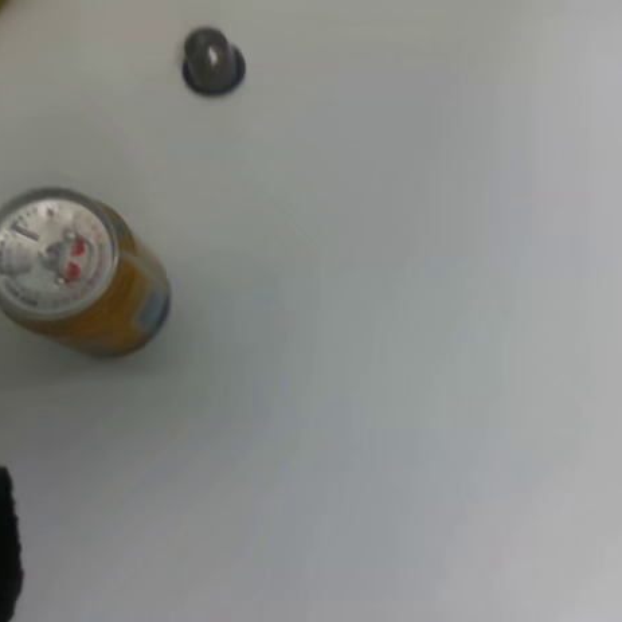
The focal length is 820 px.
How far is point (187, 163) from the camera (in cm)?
46.0
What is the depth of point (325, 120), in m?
0.467
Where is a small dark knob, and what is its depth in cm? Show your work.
Location: (212, 61)
Opposite edges: (213, 27), (213, 96)
Size in pixels = 96 - 27 = 69 px
Real size: about 3.6 cm
Distance = focal length * real size / size in pixels = 820 * 3.6 / 69 = 42.8 cm
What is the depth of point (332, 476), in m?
0.418
